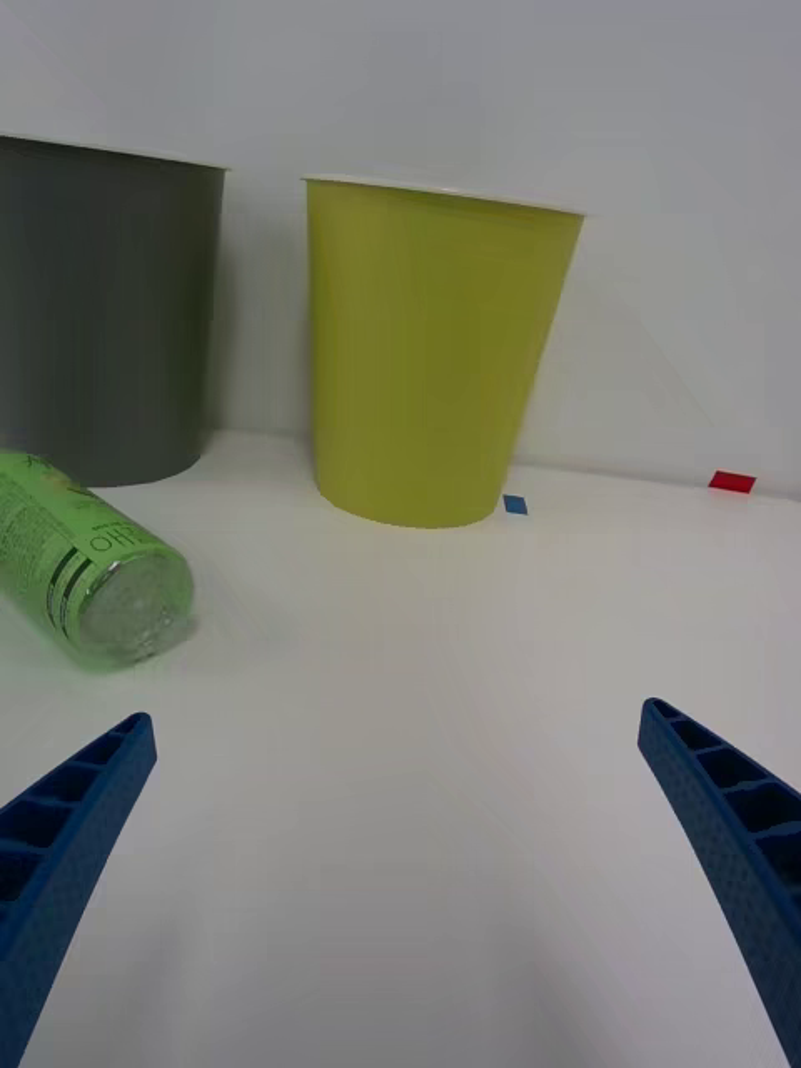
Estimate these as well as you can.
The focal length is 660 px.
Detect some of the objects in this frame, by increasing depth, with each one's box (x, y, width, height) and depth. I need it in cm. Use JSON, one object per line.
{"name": "green bottle", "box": [0, 451, 194, 215], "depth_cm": 29.3}
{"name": "yellow-green bin", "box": [307, 177, 275, 350], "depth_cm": 41.7}
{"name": "dark gray bin", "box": [0, 137, 225, 349], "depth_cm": 42.1}

